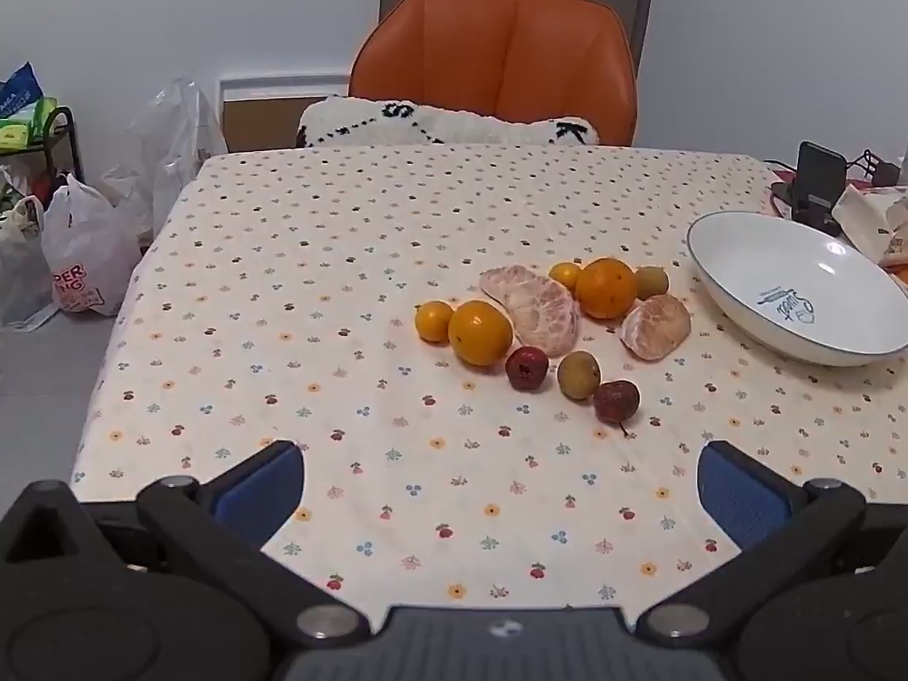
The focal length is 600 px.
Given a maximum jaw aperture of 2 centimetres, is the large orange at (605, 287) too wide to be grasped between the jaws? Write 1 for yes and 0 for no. 1
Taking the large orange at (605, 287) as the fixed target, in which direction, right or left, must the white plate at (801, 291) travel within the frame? left
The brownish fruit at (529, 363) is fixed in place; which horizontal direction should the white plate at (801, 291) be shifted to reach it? left
